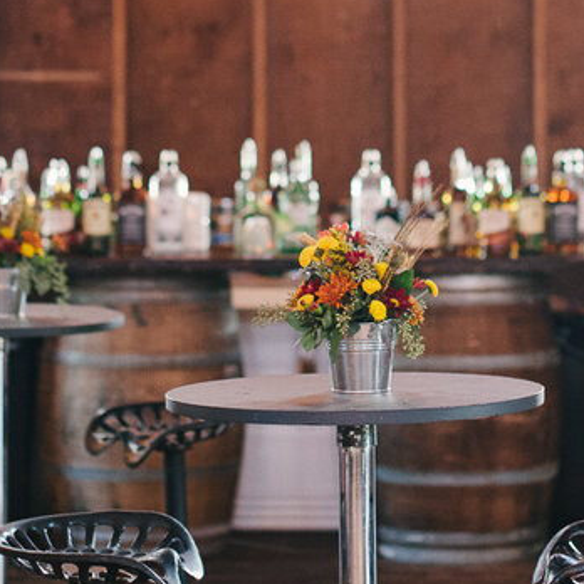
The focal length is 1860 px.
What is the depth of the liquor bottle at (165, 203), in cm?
628.5
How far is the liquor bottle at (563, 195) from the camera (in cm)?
627.0
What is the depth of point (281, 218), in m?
6.422
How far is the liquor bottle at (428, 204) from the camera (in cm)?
623.6
